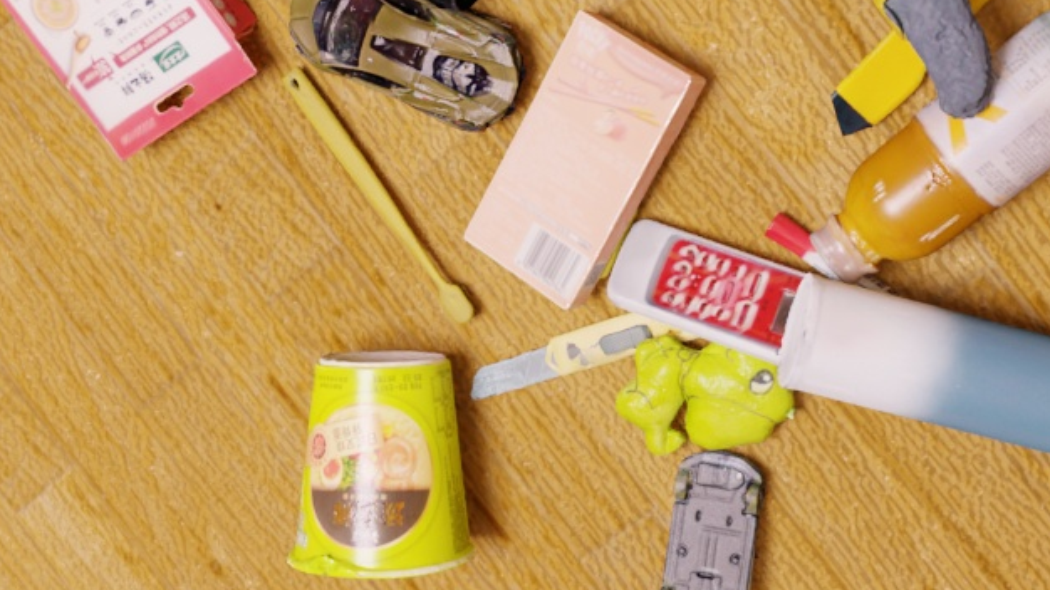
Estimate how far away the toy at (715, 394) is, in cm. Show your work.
Edge pixels: (615, 399), (794, 399)
True size ≈ 10.5 cm
Apparent size = 794 − 615 = 179 px
Focal length ≈ 1540 px
Depth = focal length × true size ÷ apparent size = 1540 × 10.5 ÷ 179 = 90.3 cm
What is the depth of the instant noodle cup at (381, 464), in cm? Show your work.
Edge pixels: (379, 351), (379, 577)
True size ≈ 13.6 cm
Apparent size = 577 − 351 = 226 px
Depth = focal length × true size ÷ apparent size = 1540 × 13.6 ÷ 226 = 92.7 cm
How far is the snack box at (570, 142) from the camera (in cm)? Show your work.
Edge pixels: (644, 43), (519, 279)
True size ≈ 15.6 cm
Apparent size = √((644 − 519)² + (279 − 43)²) = 267 px
Depth = focal length × true size ÷ apparent size = 1540 × 15.6 ÷ 267 = 90.0 cm
